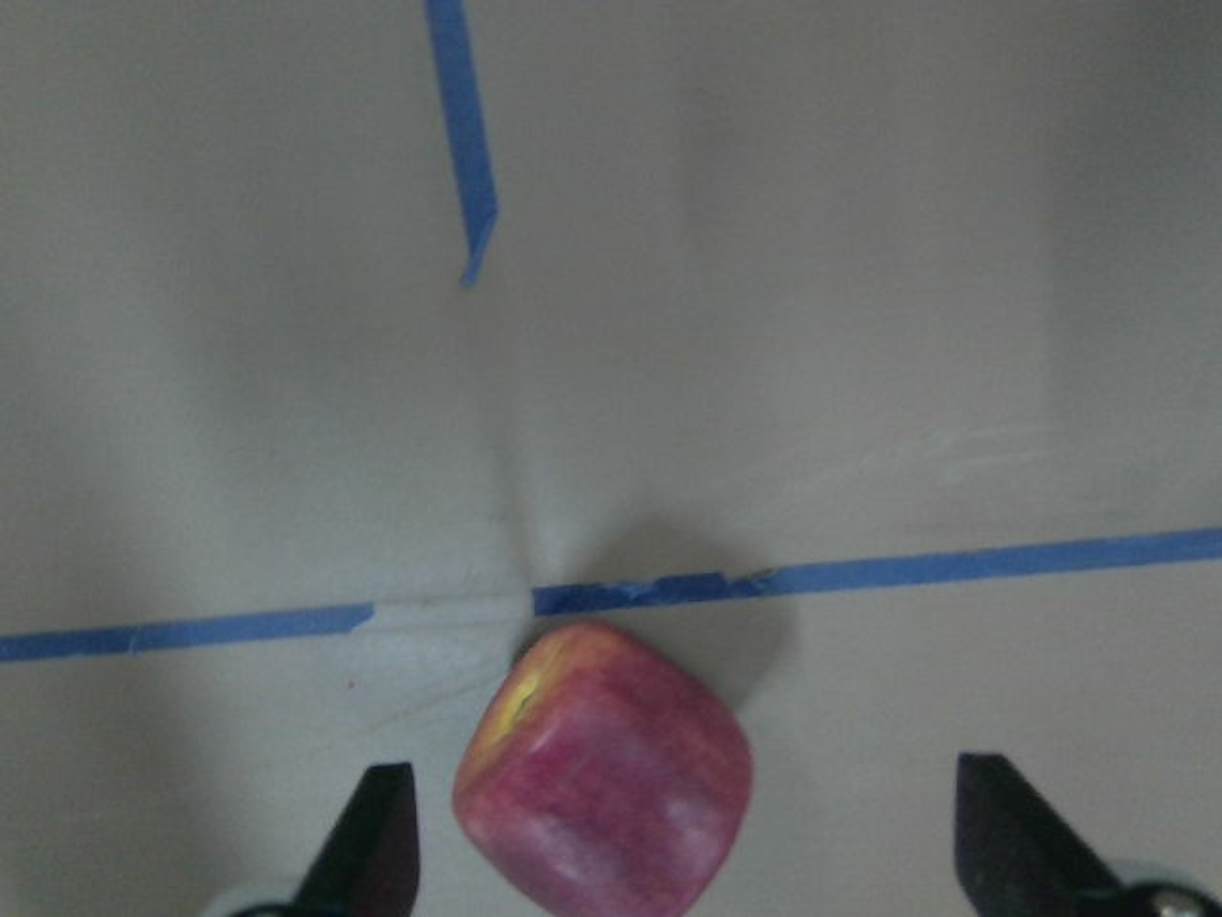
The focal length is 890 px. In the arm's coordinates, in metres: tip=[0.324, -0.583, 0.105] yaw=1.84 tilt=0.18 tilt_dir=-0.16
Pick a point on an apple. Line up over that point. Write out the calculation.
Apple: pixel (604, 778)
Where the gripper would land: (681, 550)
Error right in the picture ≈ -0.019 m
Error up in the picture ≈ -0.036 m
Picture right, in the arm's axes = (cos(yaw), sin(yaw)) = (cos(1.84), sin(1.84)) = (-0.266, 0.964)
Picture up, in the arm's axes = (-sin(yaw), cos(yaw)) = (-0.964, -0.266)
Move = error right · picture right + error up · picture up = -0.019 · (-0.266, 0.964) + (-0.036) · (-0.964, -0.266) = (0.040, -0.009) m
New position = tip + move = (0.324, -0.583) + (0.040, -0.009) = (0.364, -0.592) m
Distance to move = √(0.040² + (-0.009)²) = 0.041 m
Lined up before the move (within 0.02 m)? 0.041 ≥ 0.02, so no
